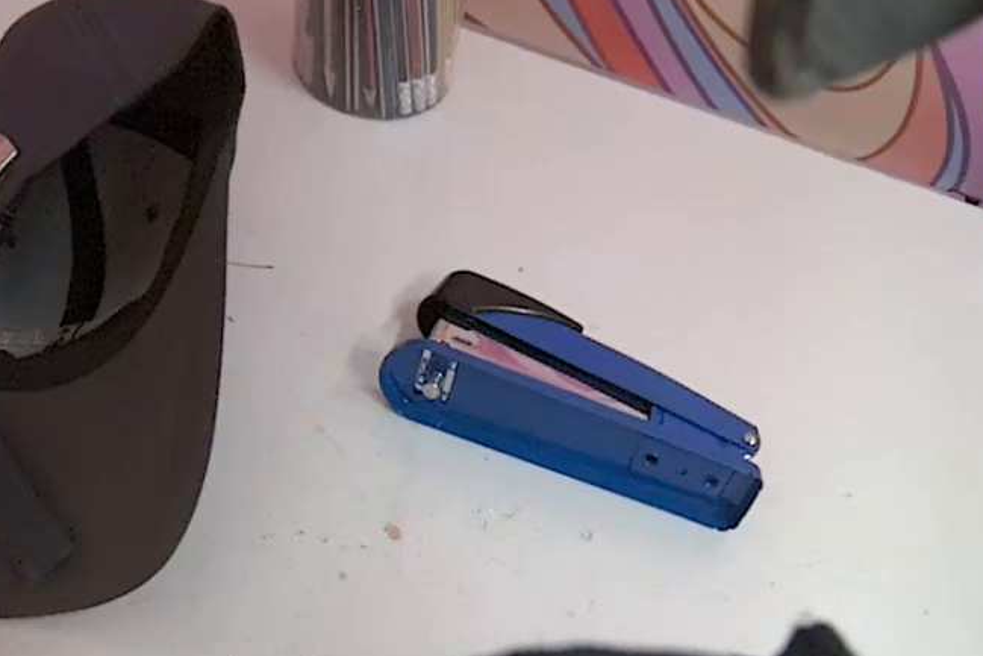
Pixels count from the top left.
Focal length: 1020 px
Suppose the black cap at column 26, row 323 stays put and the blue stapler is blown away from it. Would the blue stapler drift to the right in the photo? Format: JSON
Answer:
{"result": "yes"}
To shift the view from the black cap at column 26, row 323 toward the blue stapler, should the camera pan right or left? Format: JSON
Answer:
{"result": "right"}
